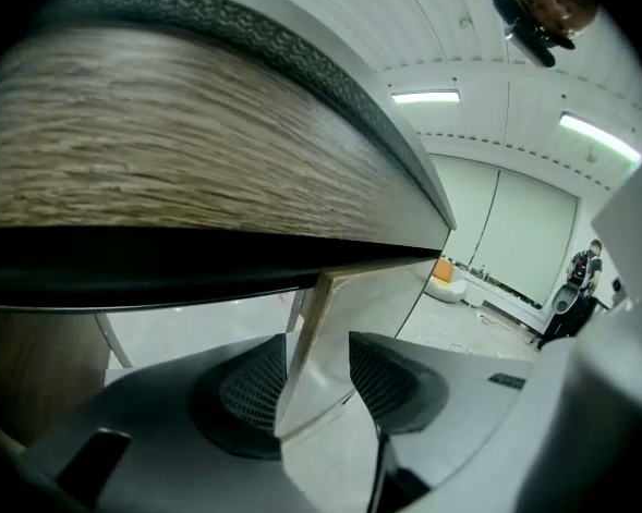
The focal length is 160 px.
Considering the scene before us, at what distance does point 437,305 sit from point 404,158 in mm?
2305

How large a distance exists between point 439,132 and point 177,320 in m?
4.820

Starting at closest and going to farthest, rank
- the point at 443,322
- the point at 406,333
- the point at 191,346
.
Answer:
the point at 191,346 < the point at 406,333 < the point at 443,322

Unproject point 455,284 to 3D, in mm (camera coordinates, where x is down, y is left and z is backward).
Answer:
(438, -2026, -2084)

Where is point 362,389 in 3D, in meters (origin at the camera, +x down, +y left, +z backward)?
(0.077, -0.024, -0.079)

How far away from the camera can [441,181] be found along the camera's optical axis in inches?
114.78

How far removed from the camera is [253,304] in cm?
101.8

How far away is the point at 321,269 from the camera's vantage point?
10.0 centimetres

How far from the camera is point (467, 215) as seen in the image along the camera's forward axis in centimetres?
263.7

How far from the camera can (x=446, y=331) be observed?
1.271m

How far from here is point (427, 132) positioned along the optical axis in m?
2.746

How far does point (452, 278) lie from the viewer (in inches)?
87.95

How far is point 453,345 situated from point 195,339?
6.005ft

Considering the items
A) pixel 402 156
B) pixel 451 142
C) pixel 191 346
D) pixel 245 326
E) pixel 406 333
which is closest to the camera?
pixel 402 156

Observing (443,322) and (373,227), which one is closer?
(373,227)

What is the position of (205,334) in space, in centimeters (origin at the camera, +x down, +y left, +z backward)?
(39.6, 57.5, -67.9)

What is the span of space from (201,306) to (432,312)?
211.8 cm

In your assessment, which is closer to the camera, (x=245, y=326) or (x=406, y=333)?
(x=245, y=326)

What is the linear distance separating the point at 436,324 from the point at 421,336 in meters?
0.390

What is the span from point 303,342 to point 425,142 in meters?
4.605

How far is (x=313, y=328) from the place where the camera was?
10.8 cm

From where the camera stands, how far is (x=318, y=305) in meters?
0.103

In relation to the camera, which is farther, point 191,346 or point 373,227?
point 191,346
